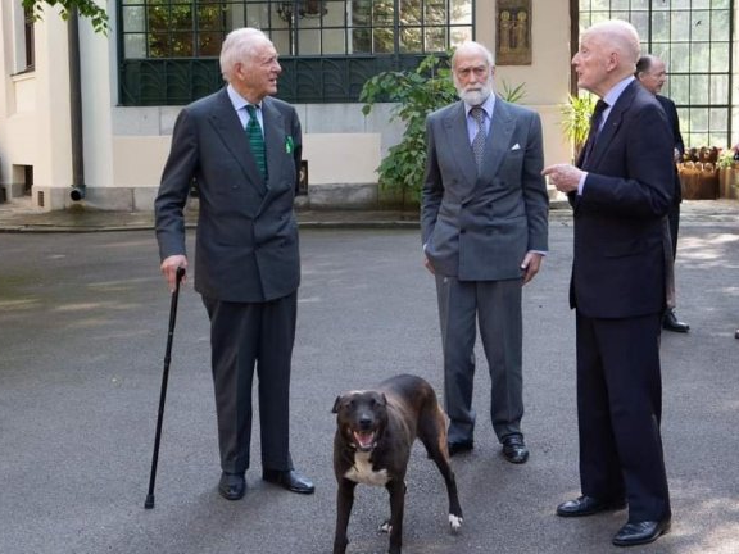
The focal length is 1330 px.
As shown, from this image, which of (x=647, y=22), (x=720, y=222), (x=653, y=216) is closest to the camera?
(x=653, y=216)

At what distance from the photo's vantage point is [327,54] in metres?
20.4

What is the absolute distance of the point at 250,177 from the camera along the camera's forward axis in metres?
5.90

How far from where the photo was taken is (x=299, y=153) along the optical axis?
6294 mm

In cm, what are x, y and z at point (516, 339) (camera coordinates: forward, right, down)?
(661, 73, 31)

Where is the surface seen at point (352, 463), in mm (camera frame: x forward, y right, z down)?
(5016, -65, 703)

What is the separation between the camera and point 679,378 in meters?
8.33

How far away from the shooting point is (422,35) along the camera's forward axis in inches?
794

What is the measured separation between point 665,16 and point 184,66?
881cm

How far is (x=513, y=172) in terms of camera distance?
21.4ft

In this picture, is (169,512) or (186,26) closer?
(169,512)

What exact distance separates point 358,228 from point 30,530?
12.8 metres

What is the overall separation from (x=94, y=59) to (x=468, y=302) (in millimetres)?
15210

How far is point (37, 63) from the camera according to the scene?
2152 cm

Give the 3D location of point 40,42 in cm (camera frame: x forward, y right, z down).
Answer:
(2117, -523, -372)

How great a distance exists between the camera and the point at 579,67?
518cm

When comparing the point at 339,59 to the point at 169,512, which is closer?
the point at 169,512

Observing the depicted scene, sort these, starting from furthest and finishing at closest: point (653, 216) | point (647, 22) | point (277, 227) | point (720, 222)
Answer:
1. point (647, 22)
2. point (720, 222)
3. point (277, 227)
4. point (653, 216)

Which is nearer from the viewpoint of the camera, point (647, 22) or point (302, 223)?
point (302, 223)

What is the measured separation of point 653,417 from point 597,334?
40cm

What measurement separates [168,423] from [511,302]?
206 cm

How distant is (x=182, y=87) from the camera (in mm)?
20524

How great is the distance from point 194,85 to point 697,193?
8352 millimetres
